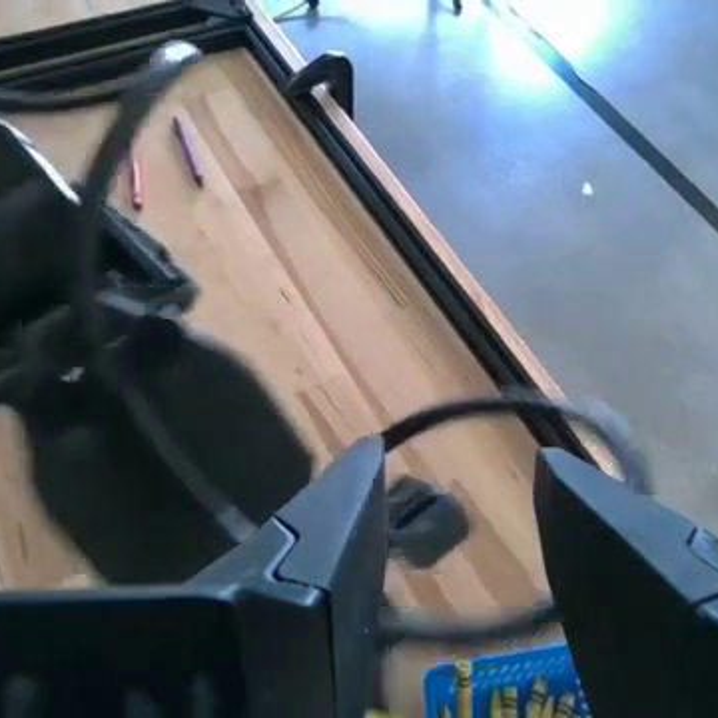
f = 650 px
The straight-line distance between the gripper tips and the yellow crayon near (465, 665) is 29.5 centimetres.
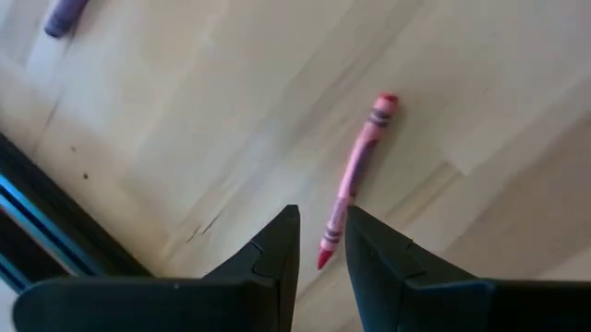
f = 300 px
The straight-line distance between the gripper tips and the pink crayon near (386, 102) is 6.0 centimetres.
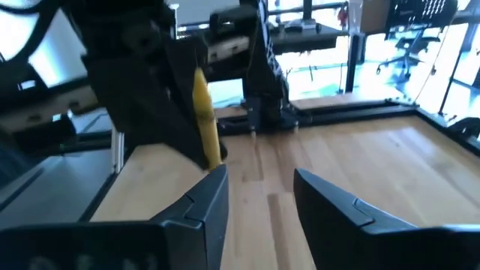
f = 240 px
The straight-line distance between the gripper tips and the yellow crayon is 3.9 centimetres.
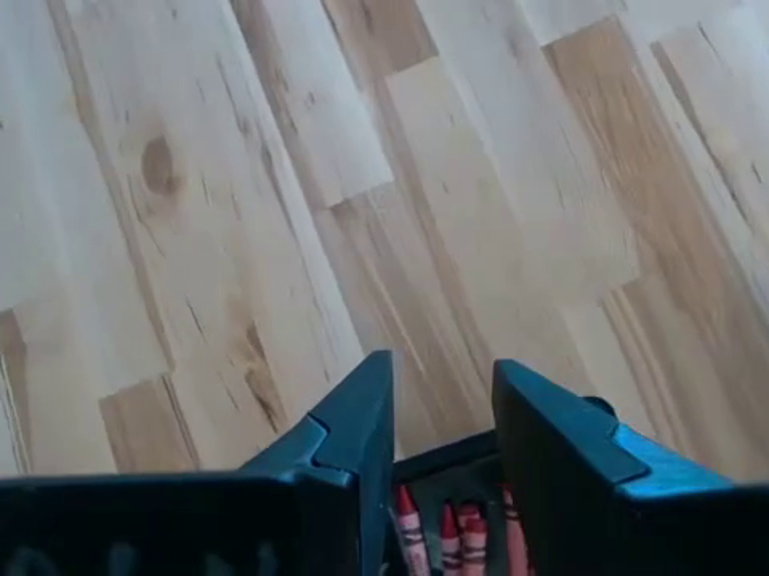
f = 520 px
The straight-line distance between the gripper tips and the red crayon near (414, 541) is 13.3 centimetres.
